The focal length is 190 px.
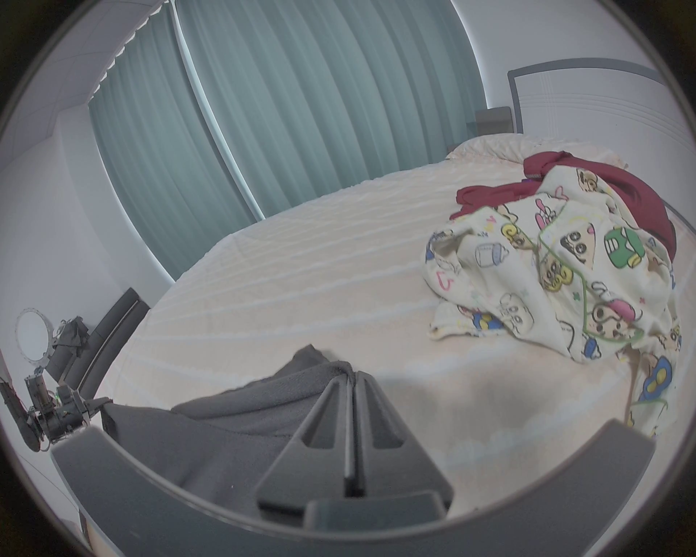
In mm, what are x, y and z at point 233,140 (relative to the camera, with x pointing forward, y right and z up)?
(990, -784, 949)

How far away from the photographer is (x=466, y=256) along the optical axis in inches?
7.02

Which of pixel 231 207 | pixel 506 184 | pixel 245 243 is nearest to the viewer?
pixel 506 184

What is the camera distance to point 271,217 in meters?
1.009

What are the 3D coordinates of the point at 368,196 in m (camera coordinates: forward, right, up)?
(0.638, 0.075, 0.291)

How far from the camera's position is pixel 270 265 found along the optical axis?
454 millimetres

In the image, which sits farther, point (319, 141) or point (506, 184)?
point (319, 141)

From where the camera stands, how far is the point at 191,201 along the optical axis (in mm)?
1246

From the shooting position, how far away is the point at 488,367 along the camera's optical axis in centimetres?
12.9

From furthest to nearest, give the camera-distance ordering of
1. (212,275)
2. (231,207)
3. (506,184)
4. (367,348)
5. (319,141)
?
1. (231,207)
2. (319,141)
3. (212,275)
4. (506,184)
5. (367,348)

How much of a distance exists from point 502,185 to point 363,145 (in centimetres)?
106.1

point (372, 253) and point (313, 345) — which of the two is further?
point (372, 253)

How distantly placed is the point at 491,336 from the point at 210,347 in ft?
1.332

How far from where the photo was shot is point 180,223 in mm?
1366

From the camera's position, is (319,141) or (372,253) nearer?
(372,253)

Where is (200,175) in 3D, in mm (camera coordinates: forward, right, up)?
(1120, -1155, 807)

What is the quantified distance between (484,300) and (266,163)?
1432mm

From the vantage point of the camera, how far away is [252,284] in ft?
1.333

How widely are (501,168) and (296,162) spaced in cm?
115.4

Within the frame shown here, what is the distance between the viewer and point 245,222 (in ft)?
4.551

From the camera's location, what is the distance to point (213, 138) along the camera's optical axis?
3.117 feet

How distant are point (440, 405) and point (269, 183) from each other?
1.470 m

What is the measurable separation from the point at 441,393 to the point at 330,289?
208 millimetres
